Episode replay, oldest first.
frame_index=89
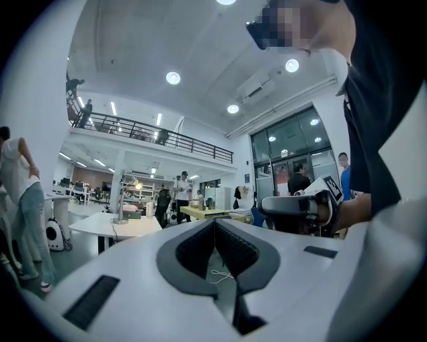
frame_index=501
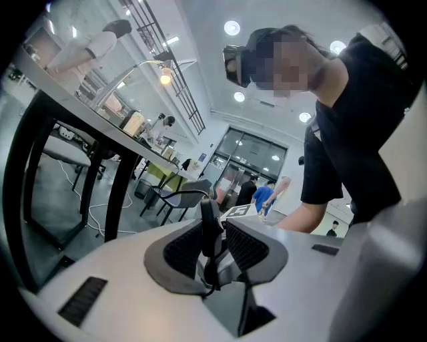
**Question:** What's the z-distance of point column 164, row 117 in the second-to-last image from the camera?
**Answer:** Its depth is about 5.35 m.

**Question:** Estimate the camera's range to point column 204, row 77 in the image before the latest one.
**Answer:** Maybe 3.47 m.

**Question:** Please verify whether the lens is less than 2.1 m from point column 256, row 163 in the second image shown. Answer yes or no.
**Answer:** No.

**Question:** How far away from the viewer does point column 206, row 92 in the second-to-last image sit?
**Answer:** About 4.18 m.

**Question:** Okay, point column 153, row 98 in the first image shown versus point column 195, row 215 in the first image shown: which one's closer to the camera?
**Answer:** It's point column 195, row 215 in the first image shown.

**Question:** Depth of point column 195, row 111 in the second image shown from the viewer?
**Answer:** It's 4.41 m away.

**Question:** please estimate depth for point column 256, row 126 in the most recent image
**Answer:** Estimated at 4.87 m.

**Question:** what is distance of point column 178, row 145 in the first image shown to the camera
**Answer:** It's roughly 4.23 m from the lens.

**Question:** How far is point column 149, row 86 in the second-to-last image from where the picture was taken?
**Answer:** 3.36 m or so.

